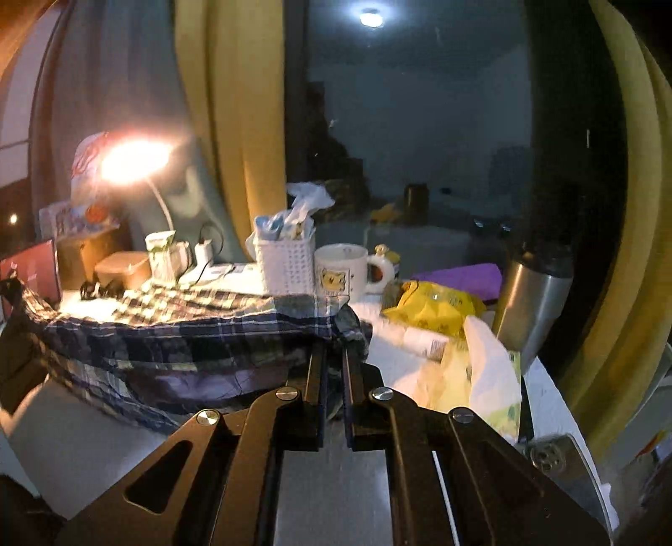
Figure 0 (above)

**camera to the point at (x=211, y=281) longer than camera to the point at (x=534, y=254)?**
yep

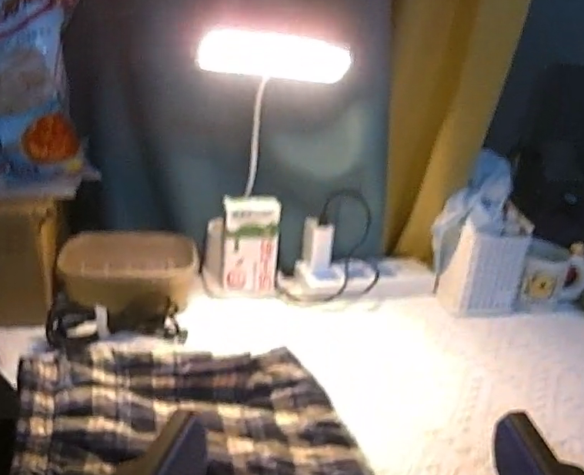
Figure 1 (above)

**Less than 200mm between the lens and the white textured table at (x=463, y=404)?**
nope

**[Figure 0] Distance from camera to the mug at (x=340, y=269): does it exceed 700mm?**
nope

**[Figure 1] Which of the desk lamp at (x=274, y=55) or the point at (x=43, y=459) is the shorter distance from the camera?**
the point at (x=43, y=459)

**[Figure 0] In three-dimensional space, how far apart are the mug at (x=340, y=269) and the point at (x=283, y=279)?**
103mm

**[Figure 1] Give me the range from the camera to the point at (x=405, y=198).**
639mm

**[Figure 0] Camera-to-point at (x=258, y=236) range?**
420mm

